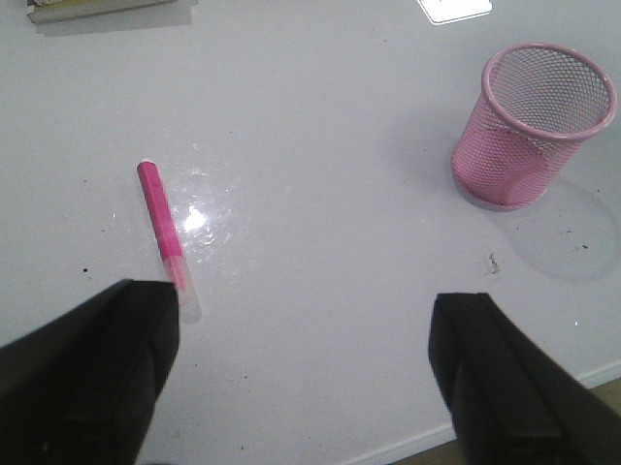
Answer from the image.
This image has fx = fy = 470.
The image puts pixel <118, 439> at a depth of 7.4 centimetres.
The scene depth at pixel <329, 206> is 39.5 centimetres.
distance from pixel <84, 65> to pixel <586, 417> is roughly 51.6 centimetres
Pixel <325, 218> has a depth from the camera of 39.0 centimetres.
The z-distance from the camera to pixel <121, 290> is 10.2 centimetres.
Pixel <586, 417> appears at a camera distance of 7.1 centimetres.
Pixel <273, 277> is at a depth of 36.5 centimetres.
